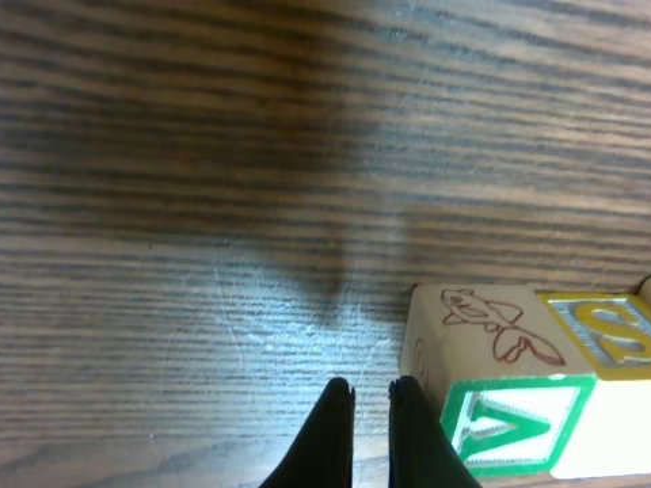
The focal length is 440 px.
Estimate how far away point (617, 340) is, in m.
0.10
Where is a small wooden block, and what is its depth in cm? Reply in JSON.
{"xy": [494, 361], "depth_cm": 8.3}
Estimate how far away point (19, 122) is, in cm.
7.6
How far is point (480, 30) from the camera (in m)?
0.08
